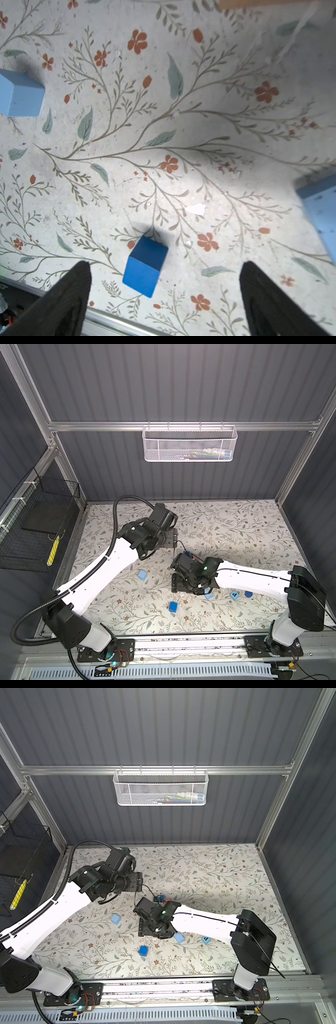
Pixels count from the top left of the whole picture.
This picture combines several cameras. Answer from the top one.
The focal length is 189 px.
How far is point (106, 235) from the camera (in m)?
0.202
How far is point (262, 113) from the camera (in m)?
0.137
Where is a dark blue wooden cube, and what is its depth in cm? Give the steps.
Position in the image: (145, 266)
Edge pixels: (127, 260), (160, 271)
Size in pixels = √((160 − 127)² + (271 − 260)²) = 35 px
Physical size ≈ 2.9 cm
Depth = focal length × physical size ÷ size in pixels = 189 × 2.9 ÷ 35 = 15.7 cm
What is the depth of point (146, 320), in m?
0.212
